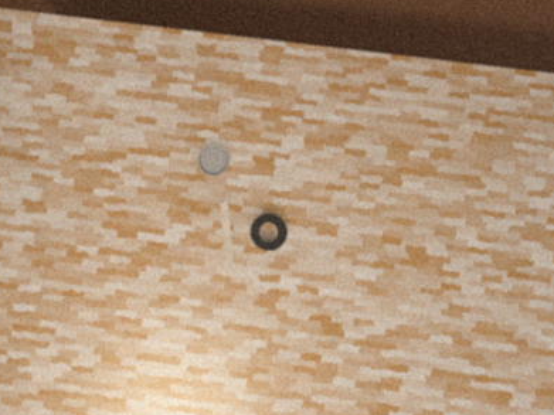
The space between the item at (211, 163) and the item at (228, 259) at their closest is 4.5 centimeters.
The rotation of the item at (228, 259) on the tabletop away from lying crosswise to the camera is 85°.
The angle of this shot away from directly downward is 6°.
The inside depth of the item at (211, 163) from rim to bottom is 0.8 centimeters.
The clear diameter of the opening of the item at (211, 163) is 4.9 centimeters.
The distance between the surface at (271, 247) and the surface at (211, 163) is 17.1 centimeters.
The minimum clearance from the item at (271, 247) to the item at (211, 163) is 9.4 centimeters.
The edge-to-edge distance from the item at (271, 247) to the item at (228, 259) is 3.2 centimeters.
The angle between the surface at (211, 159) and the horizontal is 1°.
